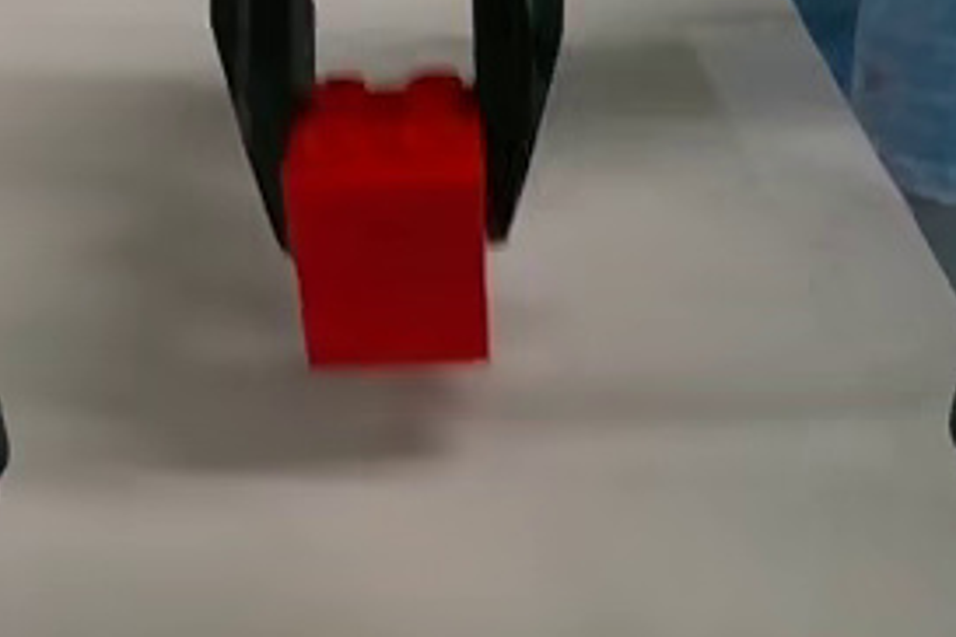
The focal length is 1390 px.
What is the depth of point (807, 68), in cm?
36.6
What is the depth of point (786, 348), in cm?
25.8
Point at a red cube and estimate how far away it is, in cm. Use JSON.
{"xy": [393, 218], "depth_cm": 22.2}
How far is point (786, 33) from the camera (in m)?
0.384
